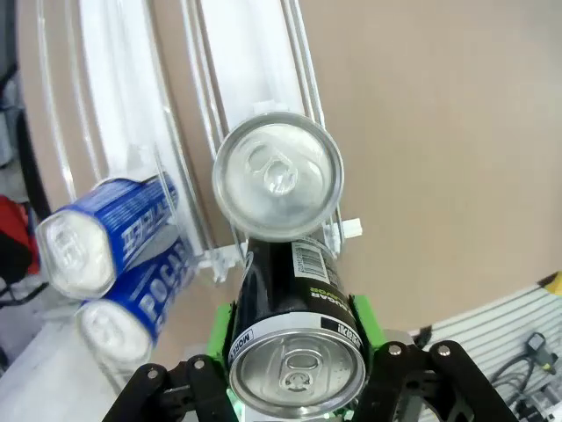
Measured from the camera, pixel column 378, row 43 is 24 cm away.
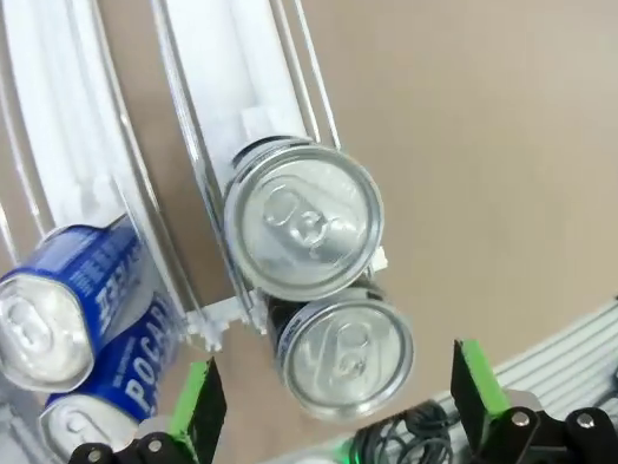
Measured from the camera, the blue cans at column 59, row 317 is 14 cm away.
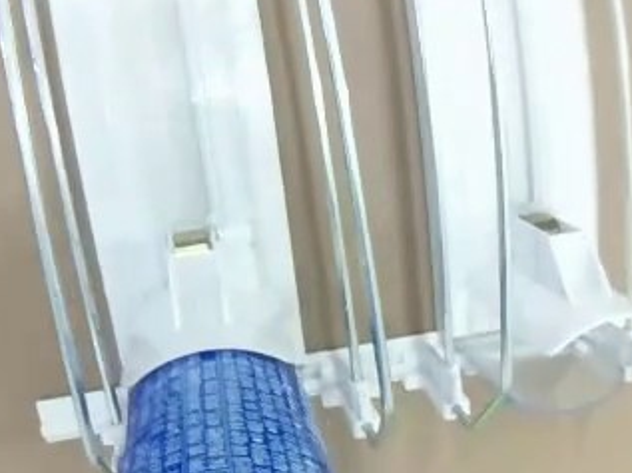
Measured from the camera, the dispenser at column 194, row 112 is 23 cm away.
